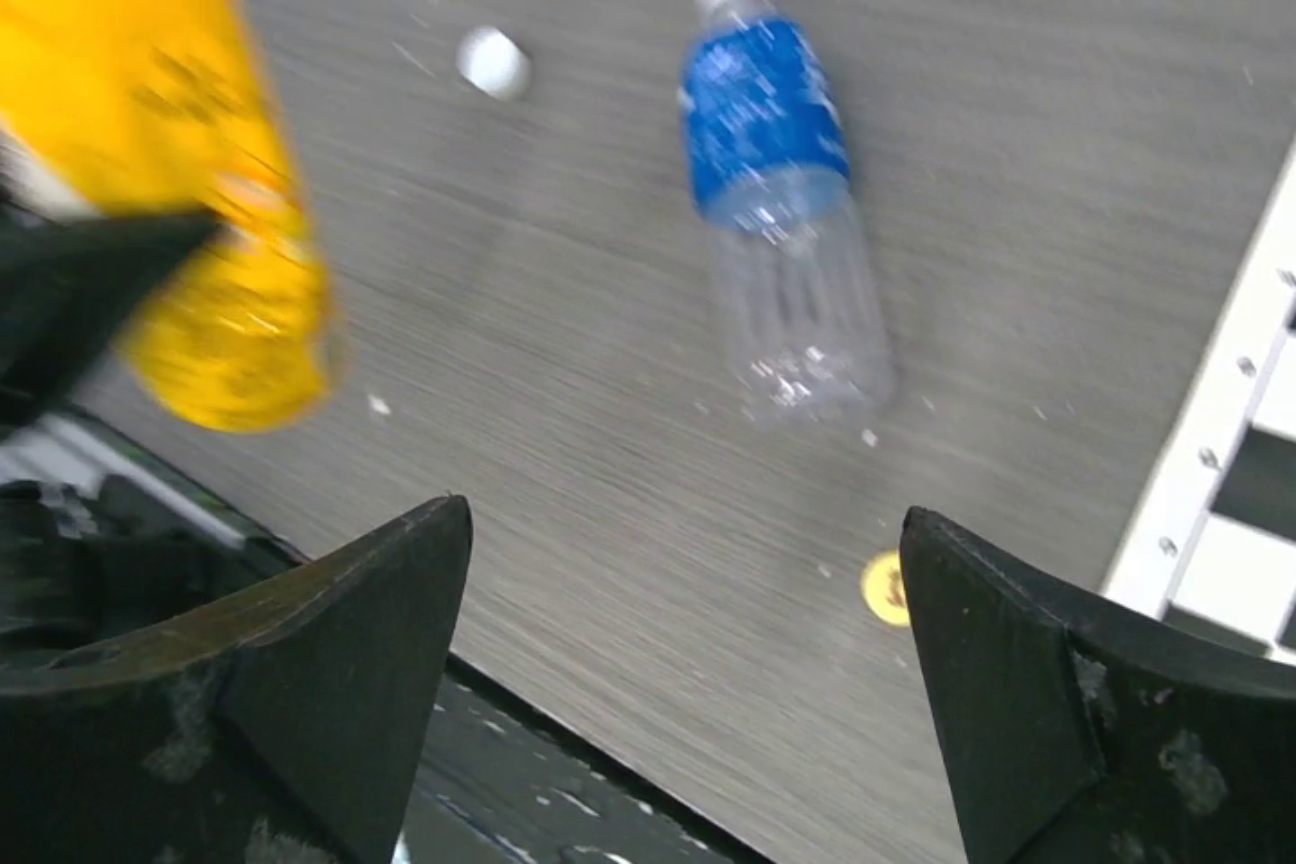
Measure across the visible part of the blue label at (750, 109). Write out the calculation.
Actual size ≈ 6.1 cm
Edges: (684, 124), (829, 93)
Size in pixels = √((829 - 684)² + (124 - 93)²) = 148 px
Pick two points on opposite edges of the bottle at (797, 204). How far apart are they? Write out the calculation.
Actual size ≈ 6.0 cm
Edges: (708, 224), (850, 193)
Size in pixels = √((850 - 708)² + (224 - 193)²) = 145 px
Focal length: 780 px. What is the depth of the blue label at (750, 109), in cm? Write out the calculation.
Distance = focal length · actual size / size in pixels = 780 · 6.1 / 148 = 32.1 cm
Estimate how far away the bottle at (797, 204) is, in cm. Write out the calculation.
Distance = focal length · actual size / size in pixels = 780 · 6.0 / 145 = 32.3 cm
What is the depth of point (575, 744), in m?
0.387
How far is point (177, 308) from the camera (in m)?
0.226
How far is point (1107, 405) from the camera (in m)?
0.312
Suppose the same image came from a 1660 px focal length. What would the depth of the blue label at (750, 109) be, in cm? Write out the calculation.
Distance = focal length · actual size / size in pixels = 1660 · 6.1 / 148 = 68.4 cm
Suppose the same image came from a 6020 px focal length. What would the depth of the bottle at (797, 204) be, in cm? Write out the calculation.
Distance = focal length · actual size / size in pixels = 6020 · 6.0 / 145 = 249.1 cm
